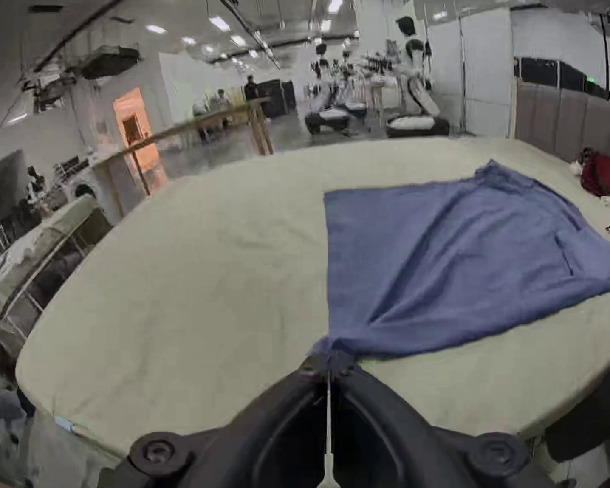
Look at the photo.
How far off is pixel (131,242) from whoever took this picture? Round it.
64 centimetres.
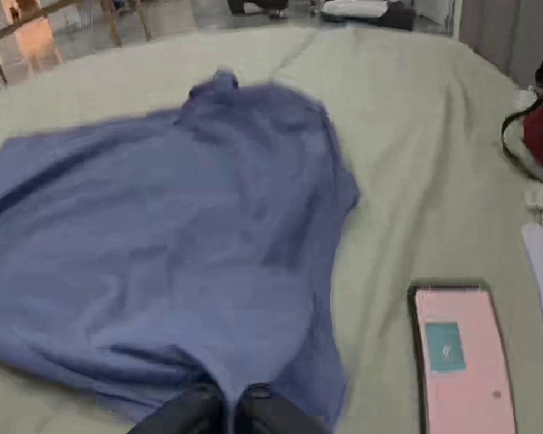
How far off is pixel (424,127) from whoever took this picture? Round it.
41 centimetres.
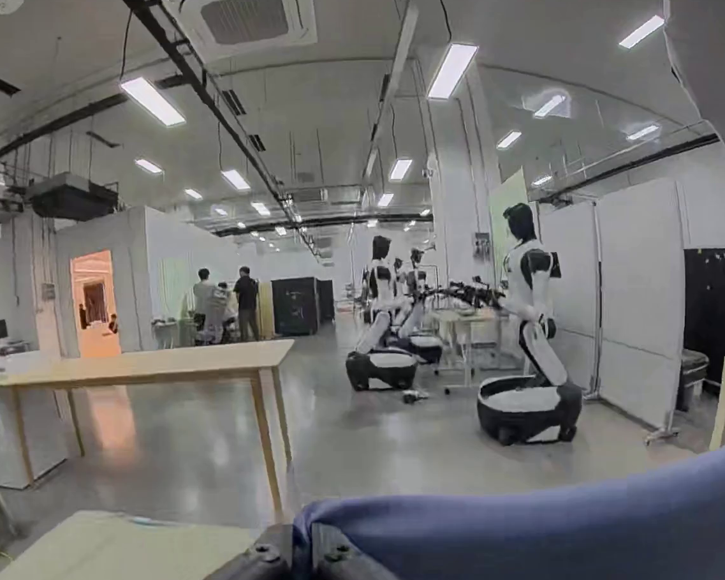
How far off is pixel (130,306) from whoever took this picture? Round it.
597 centimetres.
